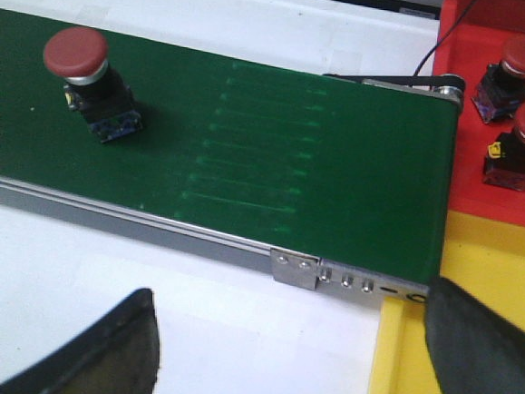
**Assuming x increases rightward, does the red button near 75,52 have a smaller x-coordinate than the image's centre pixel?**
Yes.

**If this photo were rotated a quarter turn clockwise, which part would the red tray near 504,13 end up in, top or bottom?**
Bottom.

